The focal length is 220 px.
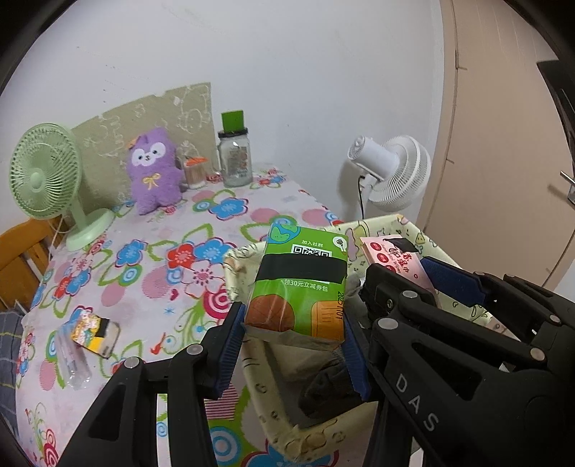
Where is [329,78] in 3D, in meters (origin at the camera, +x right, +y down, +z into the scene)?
(0.131, -0.565, 0.554)

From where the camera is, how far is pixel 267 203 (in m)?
0.451

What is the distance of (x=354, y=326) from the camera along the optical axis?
94 millimetres

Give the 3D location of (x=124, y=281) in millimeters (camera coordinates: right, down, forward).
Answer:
(-268, 49, 283)

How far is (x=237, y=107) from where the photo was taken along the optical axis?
518mm

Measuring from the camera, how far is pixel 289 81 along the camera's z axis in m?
0.520

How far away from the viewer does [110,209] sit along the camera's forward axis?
49.3 cm

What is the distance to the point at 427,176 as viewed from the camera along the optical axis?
0.558 m

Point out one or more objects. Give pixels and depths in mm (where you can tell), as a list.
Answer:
- purple plush toy (153, 169): 418 mm
- green tissue pack (302, 287): 112 mm
- yellow cartoon-print fabric basket (259, 392): 97 mm
- small yellow packet (95, 332)
- green lid (233, 121): 427 mm
- flowered tablecloth (144, 273): 297 mm

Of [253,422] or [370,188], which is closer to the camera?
[253,422]

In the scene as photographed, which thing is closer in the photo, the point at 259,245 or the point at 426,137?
the point at 259,245

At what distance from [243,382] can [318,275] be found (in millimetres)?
147

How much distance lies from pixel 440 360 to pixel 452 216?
1.199 meters

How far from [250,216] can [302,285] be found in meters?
0.319

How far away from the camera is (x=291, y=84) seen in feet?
1.741

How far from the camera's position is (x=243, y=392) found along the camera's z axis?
0.580ft

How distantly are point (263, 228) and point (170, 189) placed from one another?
0.266 metres
